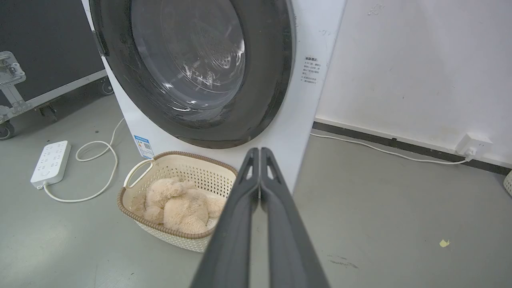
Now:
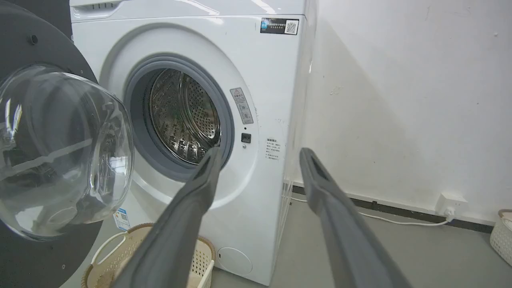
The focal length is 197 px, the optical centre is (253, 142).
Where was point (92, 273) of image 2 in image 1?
[125, 194]
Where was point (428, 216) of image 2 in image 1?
[447, 155]
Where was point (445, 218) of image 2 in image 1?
[463, 158]
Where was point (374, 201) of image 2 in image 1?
[394, 138]
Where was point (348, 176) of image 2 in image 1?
[372, 111]
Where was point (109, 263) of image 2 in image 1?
[140, 186]
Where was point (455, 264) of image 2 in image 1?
[465, 200]
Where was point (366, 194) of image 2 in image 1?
[387, 131]
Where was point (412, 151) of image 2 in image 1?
[448, 87]
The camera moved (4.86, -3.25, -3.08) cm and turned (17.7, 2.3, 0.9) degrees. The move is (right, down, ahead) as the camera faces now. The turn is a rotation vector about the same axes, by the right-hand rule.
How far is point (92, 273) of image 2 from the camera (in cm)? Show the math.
Same point in image 1: (125, 194)
Lens distortion: too large to triangulate
Depth ≈ 47.2 cm
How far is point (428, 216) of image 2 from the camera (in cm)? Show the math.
Same point in image 1: (447, 155)
Lens distortion: too large to triangulate
Depth ≈ 87.8 cm
